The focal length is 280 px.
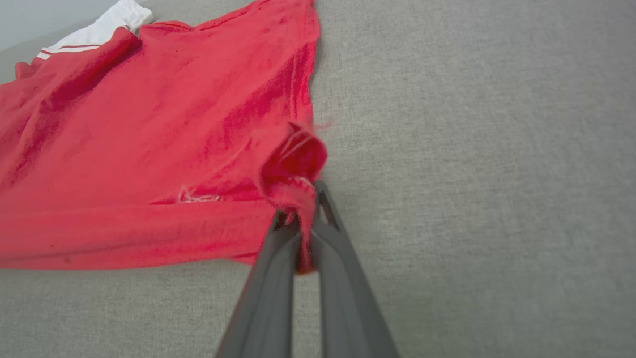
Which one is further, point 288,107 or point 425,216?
point 288,107

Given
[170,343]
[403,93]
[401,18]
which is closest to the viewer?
[170,343]

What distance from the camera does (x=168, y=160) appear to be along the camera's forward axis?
0.20 m

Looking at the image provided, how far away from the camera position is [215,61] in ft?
0.78

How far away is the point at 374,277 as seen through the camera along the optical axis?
155 millimetres

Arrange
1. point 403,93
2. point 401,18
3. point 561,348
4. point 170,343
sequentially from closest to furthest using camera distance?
point 561,348 → point 170,343 → point 403,93 → point 401,18

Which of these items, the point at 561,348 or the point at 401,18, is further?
the point at 401,18

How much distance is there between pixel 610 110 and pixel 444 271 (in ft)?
0.49

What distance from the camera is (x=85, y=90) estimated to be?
26.7 centimetres

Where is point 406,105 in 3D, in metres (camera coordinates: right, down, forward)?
(0.061, -0.051, 0.195)

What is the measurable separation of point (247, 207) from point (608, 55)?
0.27 meters

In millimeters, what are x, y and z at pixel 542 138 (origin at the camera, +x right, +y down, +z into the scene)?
(137, -25, 172)

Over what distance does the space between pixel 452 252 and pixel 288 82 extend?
15.8cm

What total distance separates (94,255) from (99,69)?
0.661 ft

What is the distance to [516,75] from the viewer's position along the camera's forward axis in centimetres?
19.5

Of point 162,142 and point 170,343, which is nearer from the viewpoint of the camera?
point 170,343

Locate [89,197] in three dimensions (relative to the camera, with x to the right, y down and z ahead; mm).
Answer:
(-173, 15, 199)

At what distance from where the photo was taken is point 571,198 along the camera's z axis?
15.6 centimetres

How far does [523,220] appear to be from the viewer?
0.15m

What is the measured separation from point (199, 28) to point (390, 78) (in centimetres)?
20.1

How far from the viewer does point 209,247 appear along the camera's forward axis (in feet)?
0.55

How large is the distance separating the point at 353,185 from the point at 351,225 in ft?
0.08

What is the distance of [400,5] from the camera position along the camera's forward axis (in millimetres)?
248
